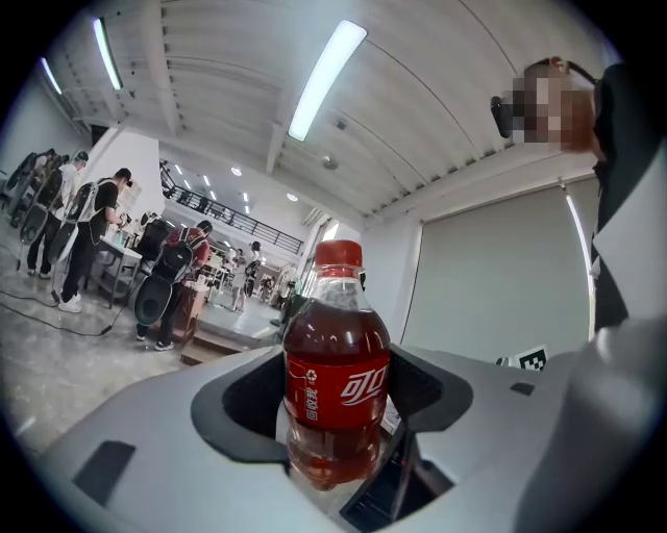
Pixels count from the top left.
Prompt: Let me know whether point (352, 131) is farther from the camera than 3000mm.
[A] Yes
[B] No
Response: B

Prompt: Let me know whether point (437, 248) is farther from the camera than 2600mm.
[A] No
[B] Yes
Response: A

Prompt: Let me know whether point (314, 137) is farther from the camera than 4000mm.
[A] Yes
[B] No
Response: B

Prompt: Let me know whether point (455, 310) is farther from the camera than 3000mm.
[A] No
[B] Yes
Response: A

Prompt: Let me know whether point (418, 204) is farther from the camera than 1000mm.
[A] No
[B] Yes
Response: B

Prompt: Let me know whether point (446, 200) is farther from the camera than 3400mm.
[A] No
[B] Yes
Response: A

